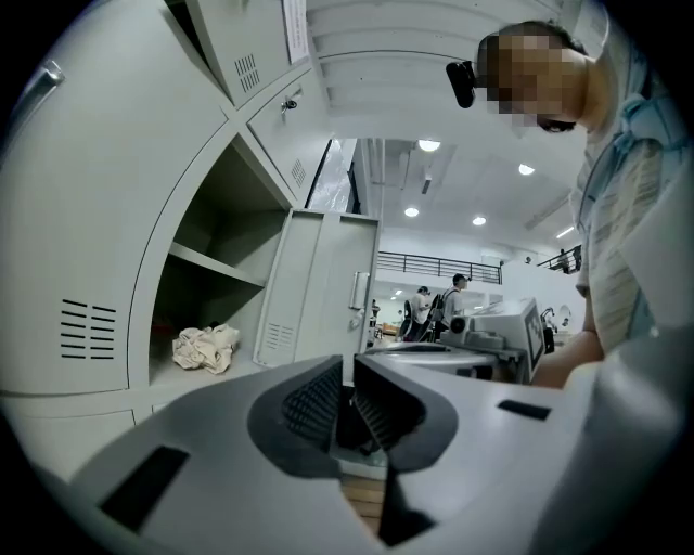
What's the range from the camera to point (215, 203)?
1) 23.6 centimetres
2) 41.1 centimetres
2) 41.1 centimetres
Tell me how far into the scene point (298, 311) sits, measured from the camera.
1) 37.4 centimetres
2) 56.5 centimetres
1) 37.4 centimetres
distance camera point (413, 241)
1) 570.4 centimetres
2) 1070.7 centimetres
1) 570.4 centimetres
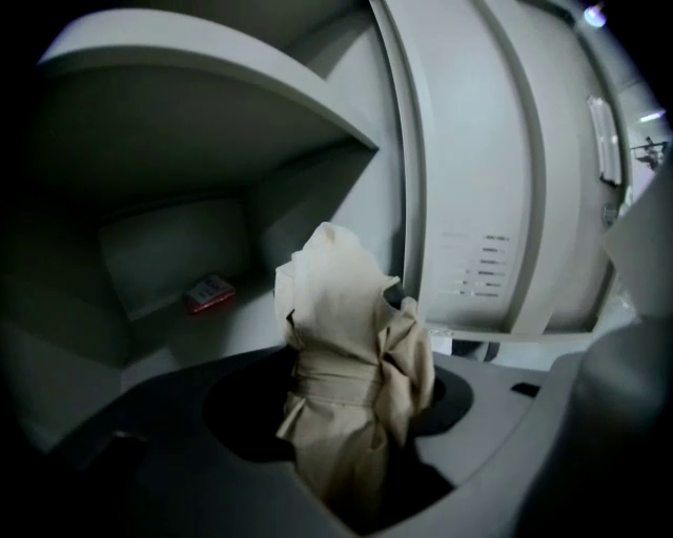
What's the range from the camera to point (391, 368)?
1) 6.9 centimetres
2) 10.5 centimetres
1) 6.9 centimetres
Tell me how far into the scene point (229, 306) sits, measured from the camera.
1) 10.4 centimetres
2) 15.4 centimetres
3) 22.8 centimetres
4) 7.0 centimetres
3) 22.8 centimetres
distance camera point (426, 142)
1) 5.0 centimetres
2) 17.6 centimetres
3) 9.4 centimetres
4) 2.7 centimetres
3) 9.4 centimetres
